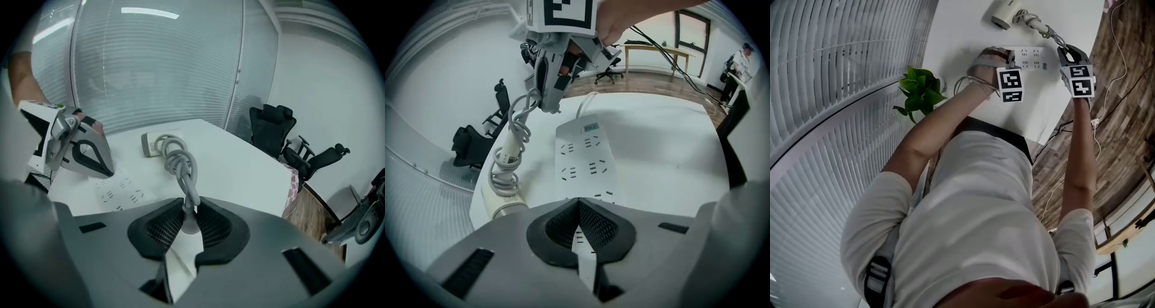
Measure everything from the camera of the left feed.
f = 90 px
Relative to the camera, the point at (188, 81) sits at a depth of 46.9 cm.
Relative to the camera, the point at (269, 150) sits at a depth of 85.8 cm.
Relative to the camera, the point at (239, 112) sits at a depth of 91.5 cm.
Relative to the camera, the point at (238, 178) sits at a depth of 22.7 cm.
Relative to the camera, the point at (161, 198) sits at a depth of 15.7 cm.
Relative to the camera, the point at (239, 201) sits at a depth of 17.4 cm.
